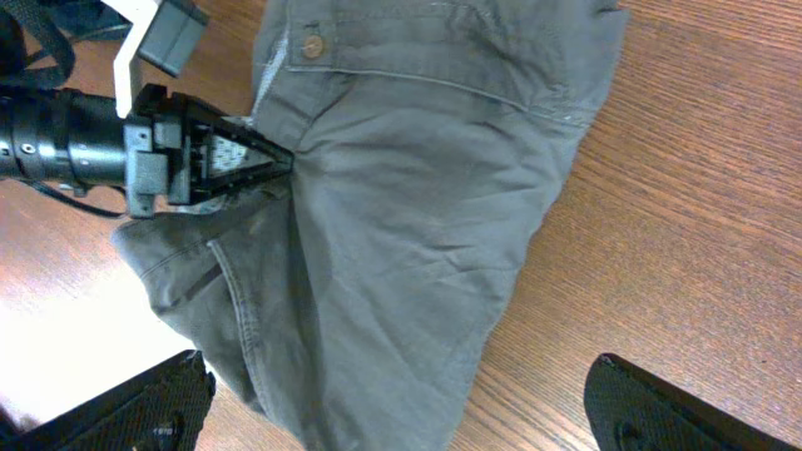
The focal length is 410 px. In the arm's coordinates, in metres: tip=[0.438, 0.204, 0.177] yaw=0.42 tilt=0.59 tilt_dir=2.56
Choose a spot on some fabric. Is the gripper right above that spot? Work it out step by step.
Fabric: pixel (332, 286)
Where the gripper would land: (492, 294)
Gap right in the picture ~ -0.112 m
Gap up in the picture ~ 0.002 m
Picture right, in the arm's axes = (cos(yaw), sin(yaw)) = (cos(0.42), sin(0.42)) = (0.913, 0.408)
Picture up, in the arm's axes = (-sin(yaw), cos(yaw)) = (-0.408, 0.913)
Move = gap right * picture right + gap up * picture up = -0.112 * (0.913, 0.408) + 0.002 * (-0.408, 0.913) = (-0.103, -0.044) m
Goal = tip + move = (0.438, 0.204) + (-0.103, -0.044) = (0.335, 0.160) m
Distance to move = sqrt((-0.103)**2 + (-0.044)**2) = 0.112 m
Lined up (within 0.02 m)? 0.112 >= 0.02, so no
